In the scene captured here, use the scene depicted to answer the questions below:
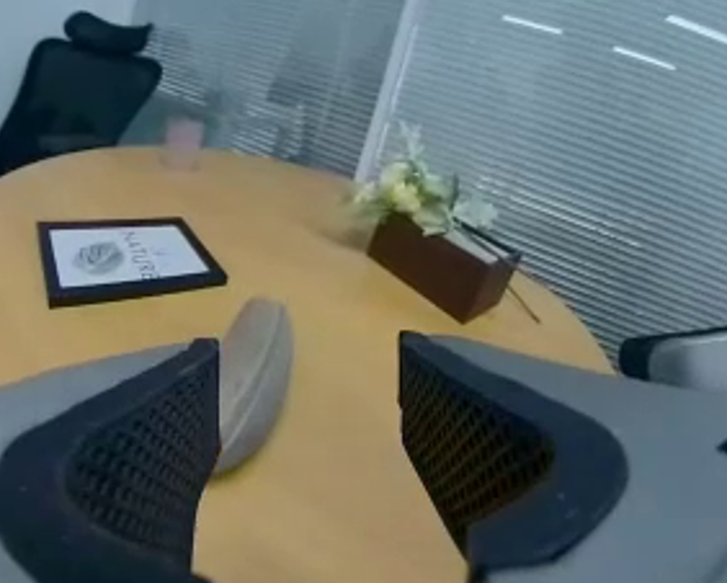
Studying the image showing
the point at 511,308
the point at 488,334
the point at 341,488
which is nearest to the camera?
the point at 341,488

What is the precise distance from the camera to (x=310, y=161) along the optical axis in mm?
1076

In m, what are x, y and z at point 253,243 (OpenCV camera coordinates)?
(-0.161, -0.066, 0.564)

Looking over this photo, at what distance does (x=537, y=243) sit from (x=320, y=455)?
828 millimetres

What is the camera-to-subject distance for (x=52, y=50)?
86.0 cm

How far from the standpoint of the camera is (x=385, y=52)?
0.882m

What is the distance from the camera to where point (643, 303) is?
0.947 m

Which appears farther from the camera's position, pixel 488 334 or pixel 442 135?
pixel 442 135

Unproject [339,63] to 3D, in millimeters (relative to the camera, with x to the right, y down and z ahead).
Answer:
(-52, -610, 930)

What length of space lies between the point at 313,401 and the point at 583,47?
0.924 meters

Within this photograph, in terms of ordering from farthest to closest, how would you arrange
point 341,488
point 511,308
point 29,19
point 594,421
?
point 29,19 > point 511,308 > point 341,488 > point 594,421

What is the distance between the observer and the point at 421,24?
0.816 meters

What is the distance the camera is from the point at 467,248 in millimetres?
557

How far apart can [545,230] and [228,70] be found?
103.5 centimetres

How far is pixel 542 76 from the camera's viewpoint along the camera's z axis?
796 millimetres

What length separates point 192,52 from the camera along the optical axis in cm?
104.2

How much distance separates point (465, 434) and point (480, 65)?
96.5 cm

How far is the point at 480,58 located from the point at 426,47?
0.453 feet

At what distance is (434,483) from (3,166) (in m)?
1.413

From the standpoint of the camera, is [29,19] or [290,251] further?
[29,19]

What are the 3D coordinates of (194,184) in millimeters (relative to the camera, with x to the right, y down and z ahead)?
(-311, -185, 658)

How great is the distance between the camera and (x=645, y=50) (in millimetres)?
700
